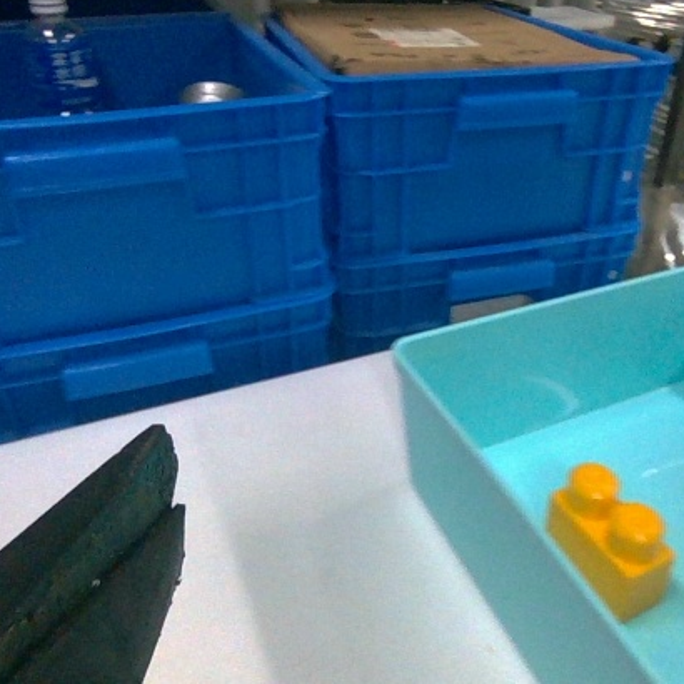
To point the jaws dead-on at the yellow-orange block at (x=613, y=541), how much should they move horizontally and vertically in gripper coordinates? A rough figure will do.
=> Move the gripper 9 cm right and 19 cm down.
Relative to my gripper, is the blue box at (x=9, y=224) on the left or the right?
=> Confirmed: left.
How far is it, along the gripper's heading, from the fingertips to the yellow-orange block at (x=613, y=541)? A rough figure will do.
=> 14 cm in the pointing direction.
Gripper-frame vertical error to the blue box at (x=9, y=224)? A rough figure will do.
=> The gripper's vertical error to the blue box at (x=9, y=224), expressed in its own frame, is 11 cm down.
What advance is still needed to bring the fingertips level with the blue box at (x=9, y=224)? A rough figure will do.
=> About 32 cm, forward only.
